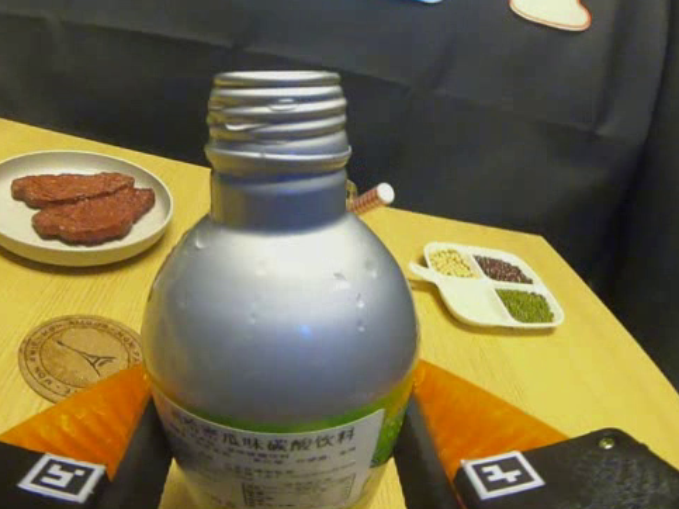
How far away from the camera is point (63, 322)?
265 millimetres

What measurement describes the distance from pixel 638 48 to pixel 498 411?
0.896m

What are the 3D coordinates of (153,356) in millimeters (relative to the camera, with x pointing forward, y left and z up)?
(94, 39, -27)

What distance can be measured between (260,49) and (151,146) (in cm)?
23.7

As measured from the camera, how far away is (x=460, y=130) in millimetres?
712

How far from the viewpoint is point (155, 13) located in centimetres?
52.7

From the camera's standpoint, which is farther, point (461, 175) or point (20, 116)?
point (461, 175)

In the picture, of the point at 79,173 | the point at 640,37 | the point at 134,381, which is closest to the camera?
the point at 134,381

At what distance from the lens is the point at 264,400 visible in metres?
0.086

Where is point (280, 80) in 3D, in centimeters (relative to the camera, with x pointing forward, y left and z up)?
(7.8, 1.0, 3.6)

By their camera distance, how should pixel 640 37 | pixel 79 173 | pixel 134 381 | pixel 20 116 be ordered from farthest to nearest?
pixel 640 37, pixel 20 116, pixel 79 173, pixel 134 381

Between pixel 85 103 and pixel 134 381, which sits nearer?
pixel 134 381

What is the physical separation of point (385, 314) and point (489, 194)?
751 mm

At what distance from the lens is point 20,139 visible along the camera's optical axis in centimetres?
48.1

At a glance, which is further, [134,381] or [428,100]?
[428,100]

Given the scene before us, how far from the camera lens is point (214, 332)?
0.278ft

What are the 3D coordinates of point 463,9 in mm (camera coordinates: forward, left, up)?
(602, -206, 422)

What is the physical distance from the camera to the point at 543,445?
9.5 centimetres

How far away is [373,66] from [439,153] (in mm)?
198

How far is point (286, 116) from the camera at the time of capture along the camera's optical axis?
0.079 meters

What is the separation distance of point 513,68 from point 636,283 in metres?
0.498

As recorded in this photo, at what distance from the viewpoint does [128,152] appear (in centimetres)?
54.5

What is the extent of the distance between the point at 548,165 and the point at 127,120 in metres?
0.727
